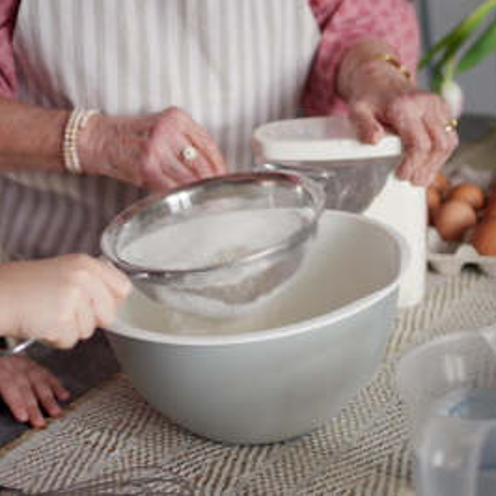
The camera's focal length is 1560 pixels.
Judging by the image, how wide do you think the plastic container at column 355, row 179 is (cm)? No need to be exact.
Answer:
13 centimetres
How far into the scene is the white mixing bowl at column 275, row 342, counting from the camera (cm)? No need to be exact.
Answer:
119 centimetres
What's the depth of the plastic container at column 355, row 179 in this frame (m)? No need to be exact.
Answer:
1.46 metres
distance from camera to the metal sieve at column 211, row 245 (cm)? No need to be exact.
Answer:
134 centimetres
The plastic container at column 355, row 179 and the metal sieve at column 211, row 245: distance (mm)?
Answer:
189 millimetres
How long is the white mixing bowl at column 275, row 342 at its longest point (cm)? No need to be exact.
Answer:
23 centimetres
